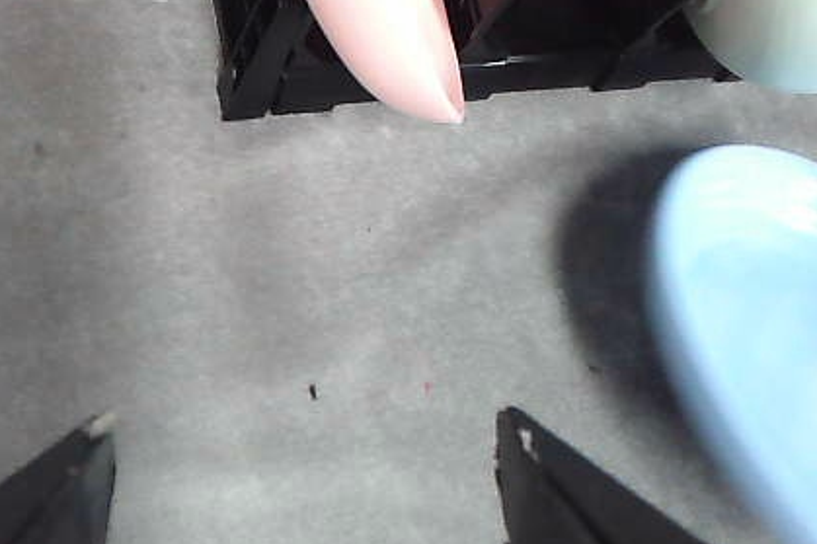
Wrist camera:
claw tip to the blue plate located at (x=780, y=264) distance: 0.315 m
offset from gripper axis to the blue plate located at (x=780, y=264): 0.196 m right / 0.073 m down
